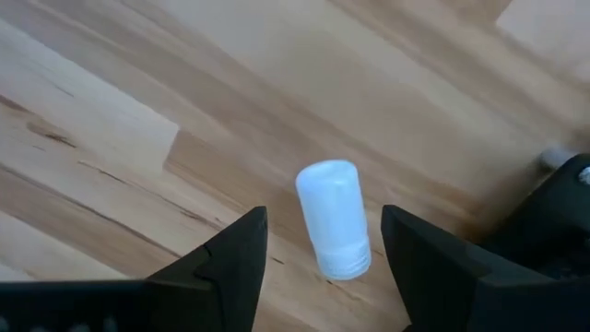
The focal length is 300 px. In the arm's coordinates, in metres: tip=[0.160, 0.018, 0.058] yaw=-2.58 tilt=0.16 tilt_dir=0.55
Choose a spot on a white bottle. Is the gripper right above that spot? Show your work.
White bottle: at (328, 185)
Going straight down, the gripper lands at: (337, 165)
Error right in the picture ≈ -0.004 m
Error up in the picture ≈ -0.008 m
Picture right, in the arm's axes = (cos(yaw), sin(yaw)) = (cos(-2.58), sin(-2.58)) = (-0.846, -0.533)
Picture up, in the arm's axes = (-sin(yaw), cos(yaw)) = (0.533, -0.846)
Move = error right × picture right + error up × picture up = -0.004 × (-0.846, -0.533) + (-0.008) × (0.533, -0.846) = (-0.001, 0.009) m
Goal = tip + move = (0.160, 0.018) + (-0.001, 0.009) = (0.159, 0.027) m
Distance to move = √((-0.001)² + 0.009²) = 0.009 m
Lined up (within 0.02 m)? 0.009 < 0.02, so yes
